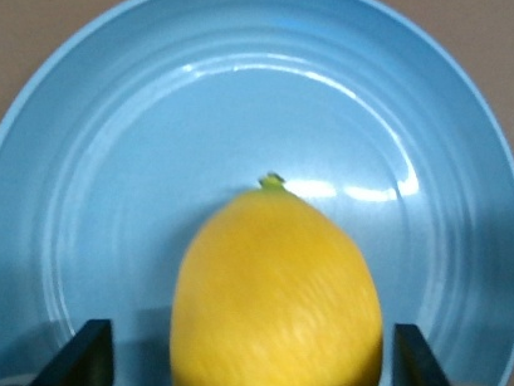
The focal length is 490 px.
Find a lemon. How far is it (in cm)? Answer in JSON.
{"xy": [275, 323], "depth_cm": 12.7}
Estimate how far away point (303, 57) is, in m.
0.196
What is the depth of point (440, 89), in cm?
19.6
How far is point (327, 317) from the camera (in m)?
0.130
